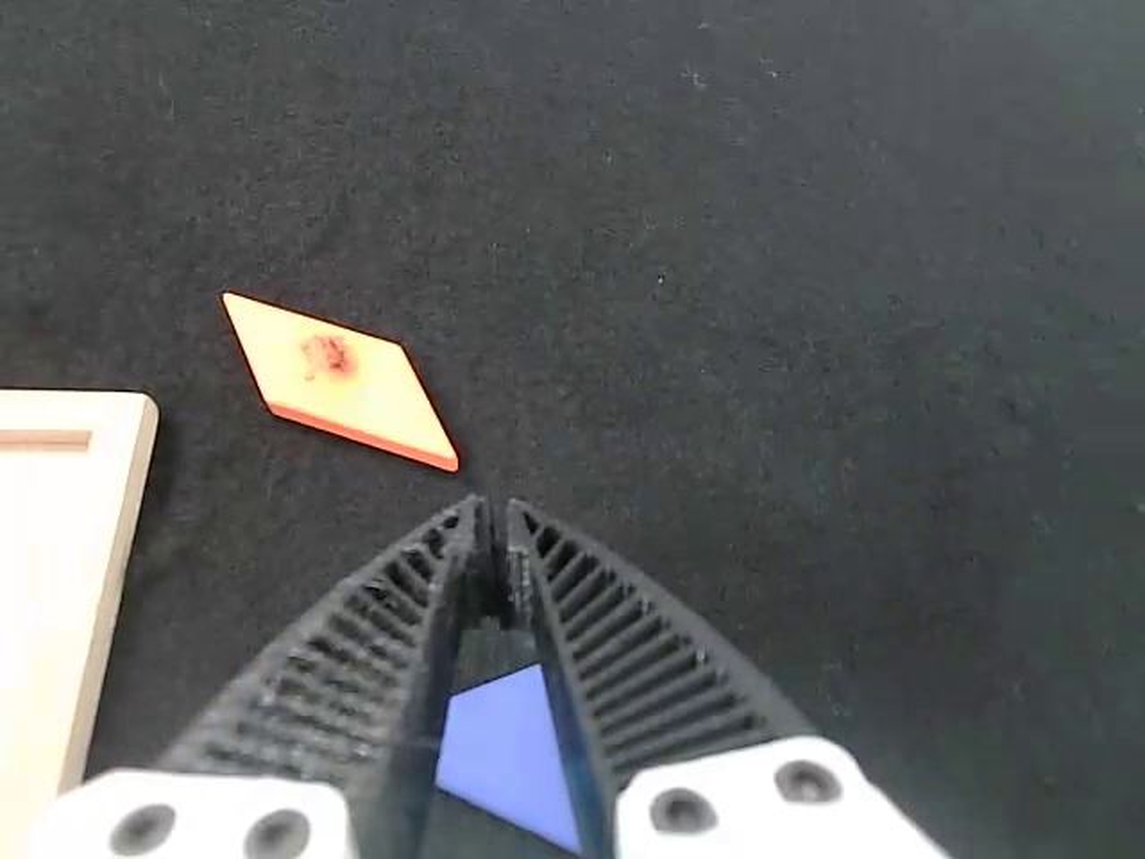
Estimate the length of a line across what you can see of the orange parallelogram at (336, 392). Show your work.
True size ≈ 2.6 cm
Edges: (324, 430), (356, 331)
Size in the image = √((356 − 324)² + (430 − 331)²) = 104 px
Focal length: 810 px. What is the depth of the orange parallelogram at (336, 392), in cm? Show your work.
Depth = focal length × true size ÷ size in the image = 810 × 2.6 ÷ 104 = 20.2 cm
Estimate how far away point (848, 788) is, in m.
0.076
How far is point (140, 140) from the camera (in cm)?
24.1
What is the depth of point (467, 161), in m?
0.247
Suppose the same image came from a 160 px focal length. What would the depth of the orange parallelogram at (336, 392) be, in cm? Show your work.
Depth = focal length × true size ÷ size in the image = 160 × 2.6 ÷ 104 = 4.0 cm
